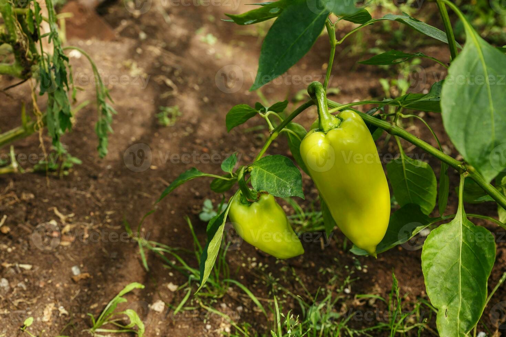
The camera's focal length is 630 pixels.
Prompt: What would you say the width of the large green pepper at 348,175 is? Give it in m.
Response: 0.052 m.

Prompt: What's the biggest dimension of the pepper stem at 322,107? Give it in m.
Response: 0.039 m.

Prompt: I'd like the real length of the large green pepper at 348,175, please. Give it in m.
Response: 0.141 m.

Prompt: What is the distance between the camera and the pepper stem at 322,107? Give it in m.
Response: 0.480 m.

